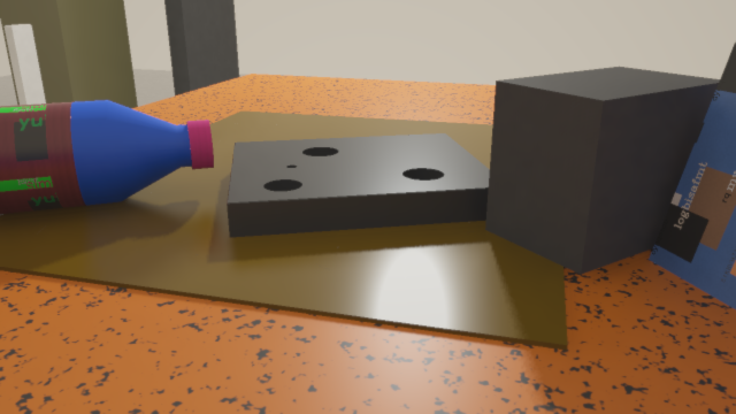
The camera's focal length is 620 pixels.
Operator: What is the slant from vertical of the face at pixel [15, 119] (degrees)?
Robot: 60
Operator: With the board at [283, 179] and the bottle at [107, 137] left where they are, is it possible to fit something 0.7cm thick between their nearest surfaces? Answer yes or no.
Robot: yes
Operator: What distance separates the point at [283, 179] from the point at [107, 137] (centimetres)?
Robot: 9.9
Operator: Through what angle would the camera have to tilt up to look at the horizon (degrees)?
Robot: 20
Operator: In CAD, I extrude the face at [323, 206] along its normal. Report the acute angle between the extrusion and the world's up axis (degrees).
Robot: 90
